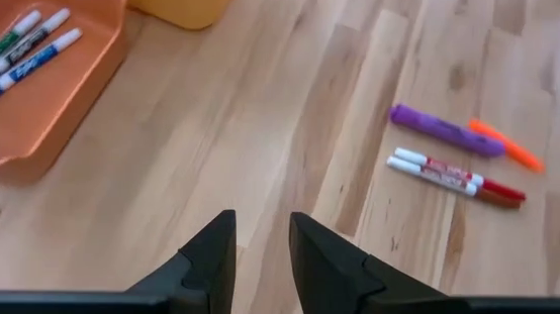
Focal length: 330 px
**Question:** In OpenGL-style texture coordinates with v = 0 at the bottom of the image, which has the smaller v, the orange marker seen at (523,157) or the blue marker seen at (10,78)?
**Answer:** the orange marker

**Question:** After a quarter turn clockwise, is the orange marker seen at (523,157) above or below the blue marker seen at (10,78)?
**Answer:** below

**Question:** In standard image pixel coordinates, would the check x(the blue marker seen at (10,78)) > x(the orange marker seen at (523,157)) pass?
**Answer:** no

